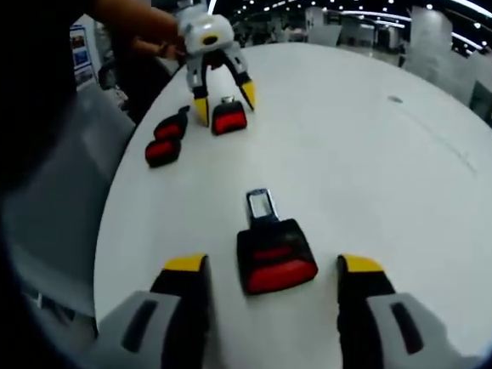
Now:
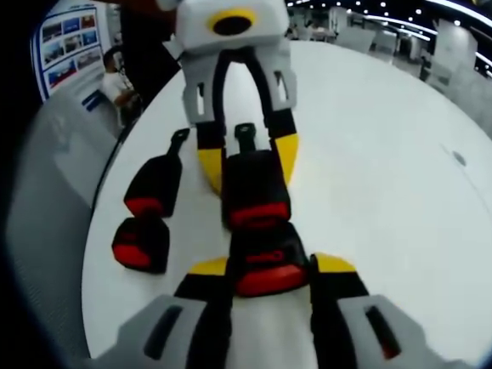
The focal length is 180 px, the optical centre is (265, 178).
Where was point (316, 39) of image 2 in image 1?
[294, 40]
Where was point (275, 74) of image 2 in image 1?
[235, 59]
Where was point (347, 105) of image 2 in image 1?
[299, 81]
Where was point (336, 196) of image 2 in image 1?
[279, 117]
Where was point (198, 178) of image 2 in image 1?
[200, 123]
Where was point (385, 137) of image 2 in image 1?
[323, 92]
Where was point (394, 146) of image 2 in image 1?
[329, 96]
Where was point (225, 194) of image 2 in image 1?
[216, 116]
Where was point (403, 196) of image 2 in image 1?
[329, 115]
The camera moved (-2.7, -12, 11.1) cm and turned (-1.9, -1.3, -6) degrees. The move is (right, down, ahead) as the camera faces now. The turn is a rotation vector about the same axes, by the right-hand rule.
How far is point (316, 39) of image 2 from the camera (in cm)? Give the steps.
In image 1: (294, 40)
Lens distortion: too large to triangulate
Depth ≈ 370.7 cm
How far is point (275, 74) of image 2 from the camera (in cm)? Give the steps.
In image 1: (235, 59)
Lens distortion: too large to triangulate
Depth ≈ 13.0 cm
